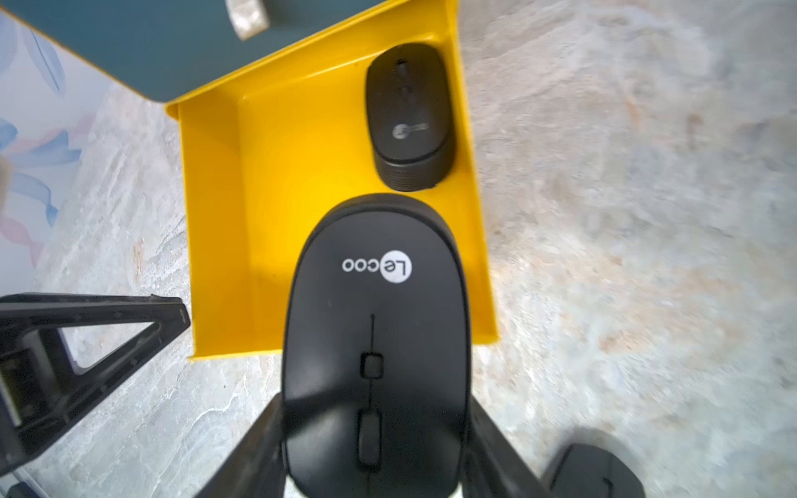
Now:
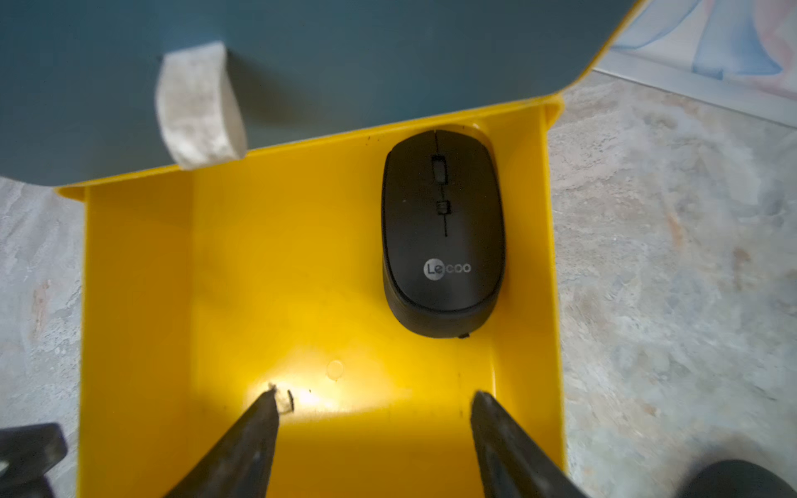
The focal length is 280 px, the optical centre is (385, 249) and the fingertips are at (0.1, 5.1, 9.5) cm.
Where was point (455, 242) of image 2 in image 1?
[414, 110]
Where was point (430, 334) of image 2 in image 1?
[407, 188]
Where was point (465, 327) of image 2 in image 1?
[429, 175]
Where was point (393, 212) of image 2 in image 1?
[373, 105]
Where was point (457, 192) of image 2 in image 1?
[414, 79]
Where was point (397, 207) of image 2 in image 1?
[374, 100]
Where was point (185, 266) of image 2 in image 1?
[238, 182]
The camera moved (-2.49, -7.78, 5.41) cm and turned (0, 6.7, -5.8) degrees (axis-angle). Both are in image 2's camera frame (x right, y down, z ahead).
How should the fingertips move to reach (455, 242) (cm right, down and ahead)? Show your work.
Match in image 1: (414, 110)
Lens distortion: small, but non-square pixels can throw off triangulation
Estimated depth ≈ 13.7 cm
Right of the camera = (x - centre x) × depth / focal length = (455 - 385) × 13.7 / 280 = 3.4 cm
Down from the camera = (y - centre y) × depth / focal length = (242 - 249) × 13.7 / 280 = -0.3 cm
From the fingertips = (right, down, depth) - fingertips = (3.4, -0.3, 13.7) - (0.1, 5.1, 9.5) = (3.3, -5.4, 4.2) cm
If I closed now, would that point be between the fingertips? no
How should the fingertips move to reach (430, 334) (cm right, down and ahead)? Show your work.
Match in image 1: (407, 188)
Lens distortion: small, but non-square pixels can throw off triangulation
Estimated depth ≈ 14.4 cm
Right of the camera ≈ 2.3 cm
Down from the camera ≈ 4.1 cm
From the fingertips = (right, down, depth) - fingertips = (2.3, 4.1, 14.4) - (0.1, 5.1, 9.5) = (2.2, -1.0, 4.9) cm
If I closed now, would that point be between the fingertips? no
